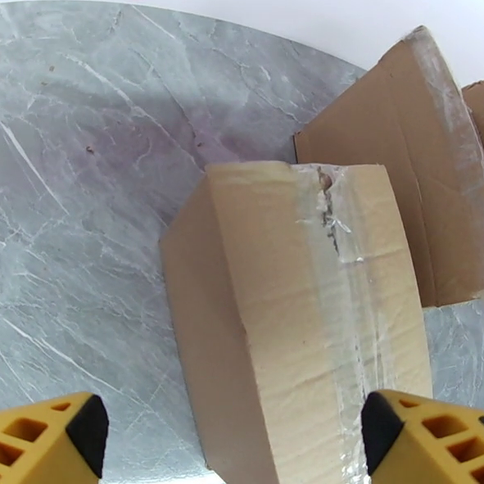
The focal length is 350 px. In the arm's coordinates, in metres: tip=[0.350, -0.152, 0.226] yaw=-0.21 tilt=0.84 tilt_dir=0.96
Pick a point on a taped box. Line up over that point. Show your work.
Taped box: at (291, 289)
Spot straight below the gripper: (138, 359)
Error right in the image ~ 0.052 m
Error up in the image ~ 0.046 m
Image right, in the arm's axes = (cos(yaw), sin(yaw)) = (cos(-0.21), sin(-0.21)) = (0.978, -0.208)
Image up, in the arm's axes = (-sin(yaw), cos(yaw)) = (0.208, 0.978)
Move = error right * image right + error up * image up = 0.052 * (0.978, -0.208) + 0.046 * (0.208, 0.978) = (0.060, 0.034) m
New position = tip + move = (0.350, -0.152) + (0.060, 0.034) = (0.410, -0.118) m
Distance to move = sqrt(0.060**2 + 0.034**2) = 0.069 m
Lined up already (within 0.02 m)? 0.069 >= 0.02, so no
